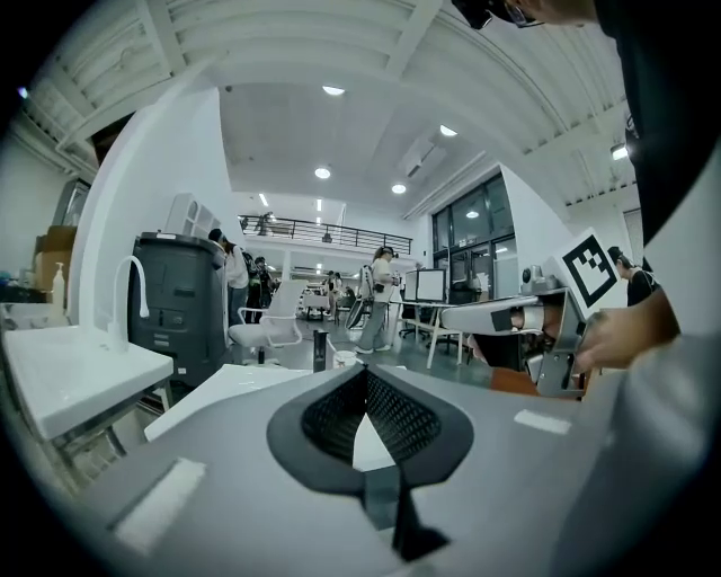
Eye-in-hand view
What's the distance from my viewpoint to the point at <464, 185> (metres)? Digits only.
4.29

What's the distance from my viewpoint to the point at <393, 211> (metres)? Digits only.
7.18

What's the distance from my viewpoint to the point at <216, 198> (metres)? Digits only.
2.20

What's the distance from my viewpoint to the point at <323, 319> (metres)? Digits only.
4.83

What's the distance from my viewpoint to the point at <480, 177> (metres)? Digits only.
3.79

What's the distance from my viewpoint to the point at <344, 141> (metres)? Digits only.
4.15

Give the depth of the point at <480, 272> relative to the camera. (Unit: metres) Digits only.
4.32

